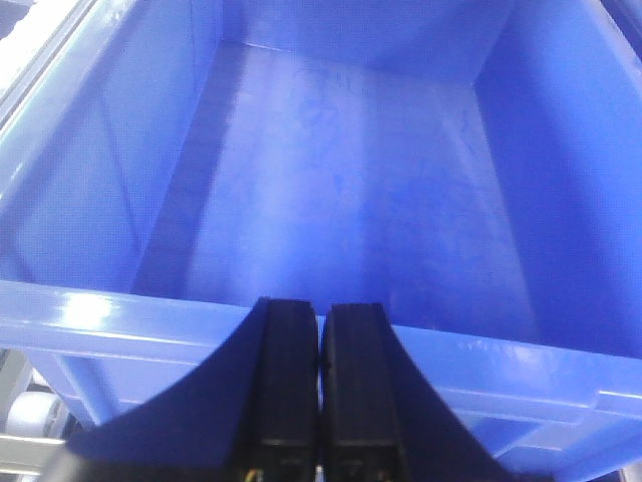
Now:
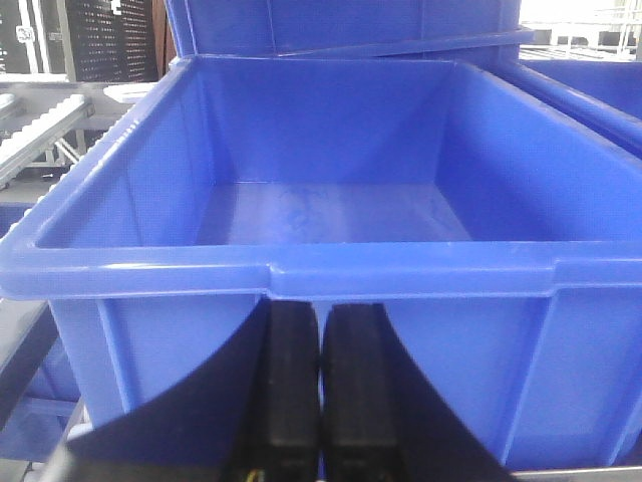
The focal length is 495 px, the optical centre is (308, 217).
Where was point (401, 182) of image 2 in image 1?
[436, 78]
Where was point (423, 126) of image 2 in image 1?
[481, 17]
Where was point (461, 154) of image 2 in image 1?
[515, 70]
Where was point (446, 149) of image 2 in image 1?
[499, 53]
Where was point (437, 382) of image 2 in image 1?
hidden
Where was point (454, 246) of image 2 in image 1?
[486, 349]
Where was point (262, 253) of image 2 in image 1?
hidden
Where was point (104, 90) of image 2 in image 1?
out of view
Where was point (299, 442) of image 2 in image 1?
on the gripper
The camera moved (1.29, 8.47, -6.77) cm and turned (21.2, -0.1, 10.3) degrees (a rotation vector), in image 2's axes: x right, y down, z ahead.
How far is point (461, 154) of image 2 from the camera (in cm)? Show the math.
In image 1: (515, 70)
Lens distortion: small
Without the rotation = (515, 70) rotated by (-21.2, 0.1, -10.3) degrees = (493, 224)
Shift in y = 224 - 154 = 70 px
Pixels from centre = 224 - 217 = 7 px
Depth = (focal length × move down - pixels from centre × move ahead) / shift = (495 × 8.47 - 7 × (-6.77)) / 70 = (4192.65 - (-47.39)) / 70 = 4240.04 / 70 = 60.6 cm
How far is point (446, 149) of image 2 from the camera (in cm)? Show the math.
In image 1: (499, 53)
Lens distortion: small
Without the rotation = (499, 53) rotated by (-21.2, 0.1, -10.3) degrees = (474, 212)
Shift in y = 212 - 149 = 63 px
Pixels from centre = 212 - 217 = -5 px
Depth = (focal length × move down - pixels from centre × move ahead) / shift = (495 × 8.47 - (-5) × (-6.77)) / 63 = (4192.65 - 33.85) / 63 = 4158.8 / 63 = 66.0 cm
